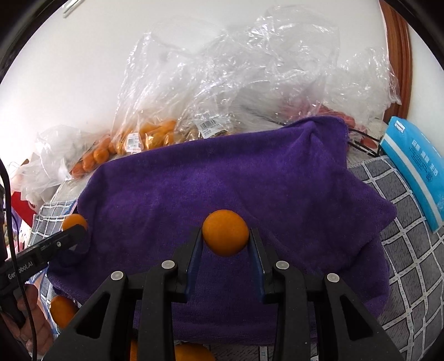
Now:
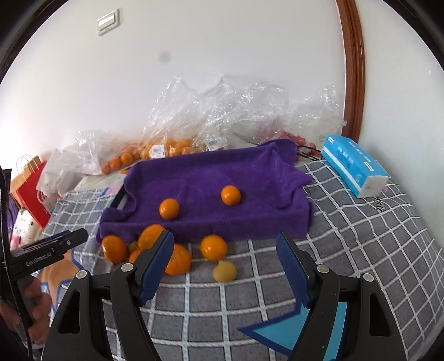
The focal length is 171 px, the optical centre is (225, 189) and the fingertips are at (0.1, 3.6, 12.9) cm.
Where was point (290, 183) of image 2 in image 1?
[360, 221]
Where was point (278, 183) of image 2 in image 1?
[327, 209]
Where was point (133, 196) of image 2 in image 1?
[87, 225]
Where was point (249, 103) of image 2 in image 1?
[266, 50]
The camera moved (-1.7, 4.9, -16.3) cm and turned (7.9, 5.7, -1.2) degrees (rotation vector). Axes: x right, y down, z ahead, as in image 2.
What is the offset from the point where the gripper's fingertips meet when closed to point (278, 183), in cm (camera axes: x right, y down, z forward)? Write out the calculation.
In image 1: (327, 209)
Lens distortion: large, but it has little effect on this depth
Corrected for the turn = (327, 209) rotated by (-7.9, -5.7, 1.2) degrees = (307, 234)
Disparity in y = 234 − 183 = 51 px
Pixels from centre = 234 − 189 = 45 px
Depth = (focal length × move down − pixels from centre × move ahead) ÷ disparity = (171 × 4.9 − 45 × (-16.3)) ÷ 51 = (837.9 − (-733.5)) ÷ 51 = 1571.4 ÷ 51 = 30.8 cm
Right of the camera ≈ 9.8 cm
Down from the camera ≈ -0.9 cm
From the fingertips = (right, down, depth) − fingertips = (9.8, -0.9, 30.8) − (0.1, 3.6, 12.9) = (9.7, -4.5, 17.9) cm
Between the fingers? no
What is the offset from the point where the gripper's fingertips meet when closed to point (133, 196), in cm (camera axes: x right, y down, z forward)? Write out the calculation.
In image 1: (87, 225)
Lens distortion: too large to triangulate
Depth by eye ≈ 30.1 cm
Right of the camera ≈ -18.0 cm
Down from the camera ≈ 1.5 cm
From the fingertips = (right, down, depth) − fingertips = (-18.0, 1.5, 30.1) − (0.1, 3.6, 12.9) = (-18.1, -2.1, 17.2) cm
Between the fingers? no
